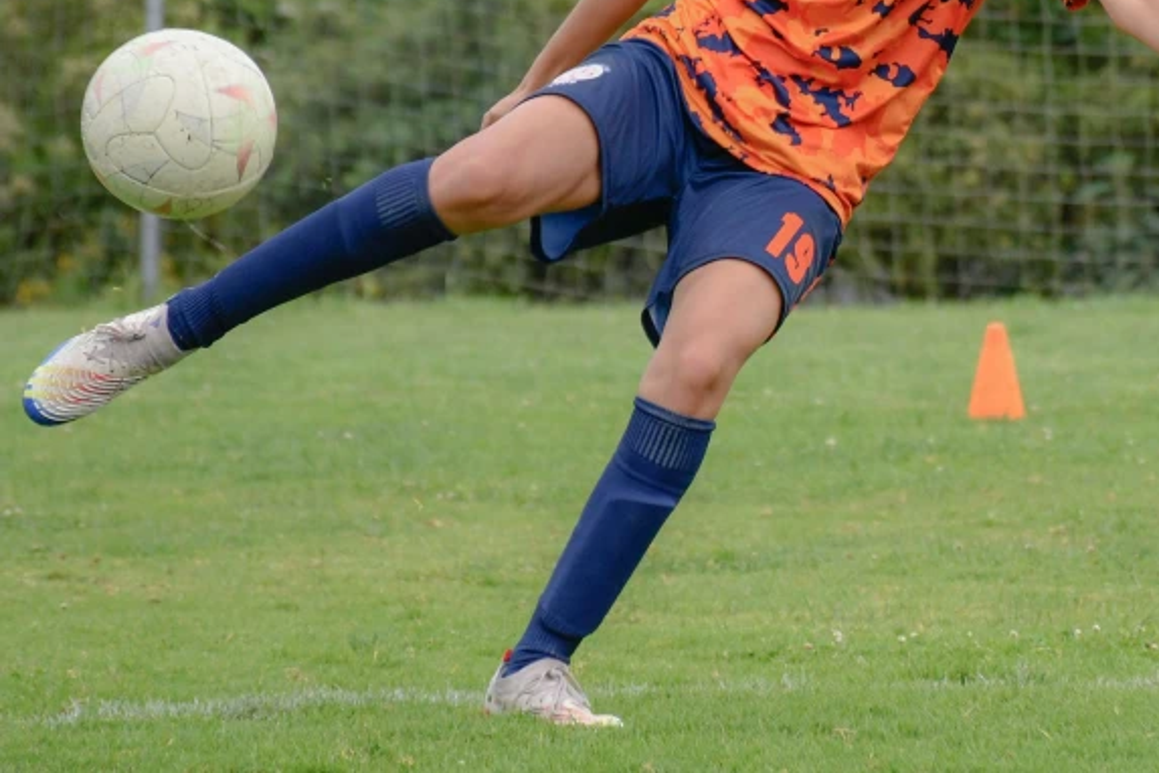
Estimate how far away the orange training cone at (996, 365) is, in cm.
1632.8
